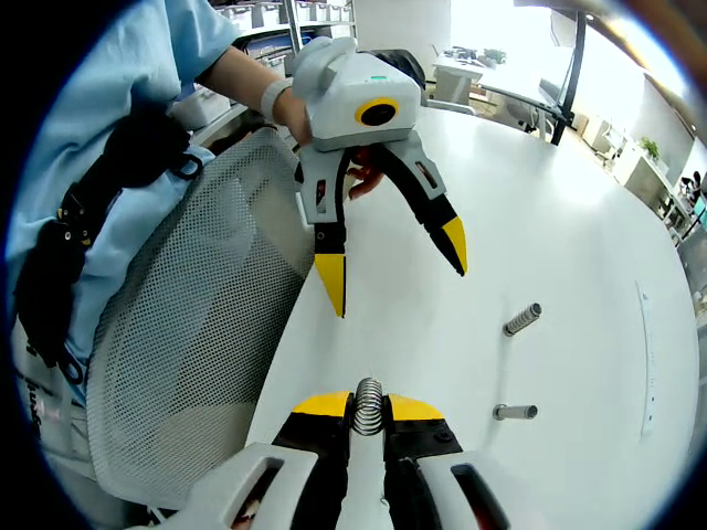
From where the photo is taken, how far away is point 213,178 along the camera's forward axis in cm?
19.0

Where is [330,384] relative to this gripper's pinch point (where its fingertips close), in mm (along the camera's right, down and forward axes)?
(-35, 37, 80)

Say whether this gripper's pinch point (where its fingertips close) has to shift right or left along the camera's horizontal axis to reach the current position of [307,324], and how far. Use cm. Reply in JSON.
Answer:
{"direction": "left", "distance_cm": 6.3}

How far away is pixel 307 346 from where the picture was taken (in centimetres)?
22.6

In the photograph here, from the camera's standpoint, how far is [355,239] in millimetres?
286

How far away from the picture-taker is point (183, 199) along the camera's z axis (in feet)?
0.551

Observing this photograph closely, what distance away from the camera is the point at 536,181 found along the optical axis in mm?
335

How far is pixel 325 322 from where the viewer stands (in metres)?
0.237

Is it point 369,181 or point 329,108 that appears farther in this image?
point 369,181

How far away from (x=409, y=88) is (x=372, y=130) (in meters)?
0.041

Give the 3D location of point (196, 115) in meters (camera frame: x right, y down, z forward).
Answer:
(-0.965, -0.954, 0.821)

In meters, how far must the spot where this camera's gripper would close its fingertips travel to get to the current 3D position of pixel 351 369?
0.090

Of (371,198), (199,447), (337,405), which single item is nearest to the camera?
(337,405)

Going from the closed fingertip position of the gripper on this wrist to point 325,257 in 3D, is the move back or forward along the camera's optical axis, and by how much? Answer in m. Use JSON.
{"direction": "forward", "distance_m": 0.038}

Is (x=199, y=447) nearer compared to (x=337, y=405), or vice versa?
(x=337, y=405)

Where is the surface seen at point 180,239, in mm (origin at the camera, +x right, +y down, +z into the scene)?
(-179, -41, 175)

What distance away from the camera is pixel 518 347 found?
0.669 feet

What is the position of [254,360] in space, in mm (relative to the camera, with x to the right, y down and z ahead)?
(-127, 92, 240)

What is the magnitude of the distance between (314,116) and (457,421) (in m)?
0.270

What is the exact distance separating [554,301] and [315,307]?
291mm

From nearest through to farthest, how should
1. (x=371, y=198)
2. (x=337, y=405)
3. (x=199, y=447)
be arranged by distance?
1. (x=337, y=405)
2. (x=199, y=447)
3. (x=371, y=198)

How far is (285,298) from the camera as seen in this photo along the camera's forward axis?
0.285 m

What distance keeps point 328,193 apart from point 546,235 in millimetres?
322

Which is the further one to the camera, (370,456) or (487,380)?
(487,380)

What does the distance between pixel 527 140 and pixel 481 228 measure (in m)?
0.435

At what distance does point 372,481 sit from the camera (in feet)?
0.511

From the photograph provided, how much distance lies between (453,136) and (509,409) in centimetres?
50.8
